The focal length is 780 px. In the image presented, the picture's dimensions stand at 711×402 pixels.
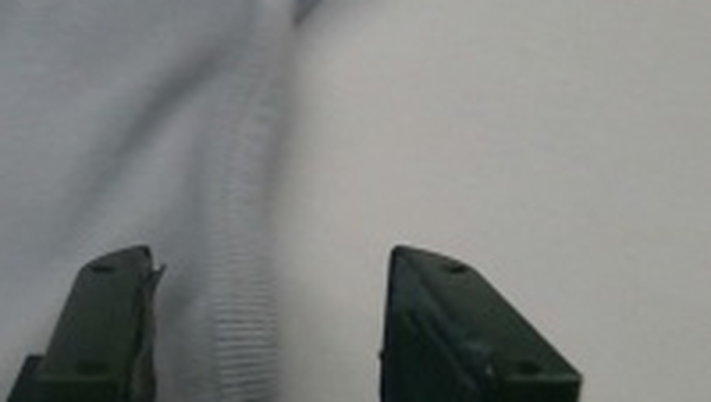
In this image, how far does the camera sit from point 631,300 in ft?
0.542

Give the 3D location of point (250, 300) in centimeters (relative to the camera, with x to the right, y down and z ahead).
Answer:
(-1.8, 1.7, 12.8)

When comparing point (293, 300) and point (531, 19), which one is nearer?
point (293, 300)

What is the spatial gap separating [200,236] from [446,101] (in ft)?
0.256

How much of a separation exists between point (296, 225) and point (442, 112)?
51 mm

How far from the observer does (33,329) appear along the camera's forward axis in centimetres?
11.9

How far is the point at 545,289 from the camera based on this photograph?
163 mm

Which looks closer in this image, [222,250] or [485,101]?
[222,250]

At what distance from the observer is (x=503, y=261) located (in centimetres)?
16.5

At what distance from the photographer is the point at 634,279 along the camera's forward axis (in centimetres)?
16.9

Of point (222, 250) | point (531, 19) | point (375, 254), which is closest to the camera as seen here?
point (222, 250)

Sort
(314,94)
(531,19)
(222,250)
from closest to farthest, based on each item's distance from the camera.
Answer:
(222,250)
(314,94)
(531,19)

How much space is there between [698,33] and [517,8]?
48mm

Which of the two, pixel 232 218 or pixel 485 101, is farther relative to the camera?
pixel 485 101

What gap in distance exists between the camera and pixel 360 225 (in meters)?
0.164

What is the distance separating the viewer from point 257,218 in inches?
5.88

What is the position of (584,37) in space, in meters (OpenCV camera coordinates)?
(0.057, -0.042, 0.218)

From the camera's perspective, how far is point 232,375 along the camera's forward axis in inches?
4.54

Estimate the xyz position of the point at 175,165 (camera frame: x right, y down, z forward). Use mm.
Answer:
(-37, -7, 157)

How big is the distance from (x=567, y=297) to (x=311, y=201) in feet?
0.178

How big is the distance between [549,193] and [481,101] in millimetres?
29

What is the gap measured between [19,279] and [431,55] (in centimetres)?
11.8

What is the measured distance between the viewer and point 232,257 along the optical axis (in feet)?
0.447
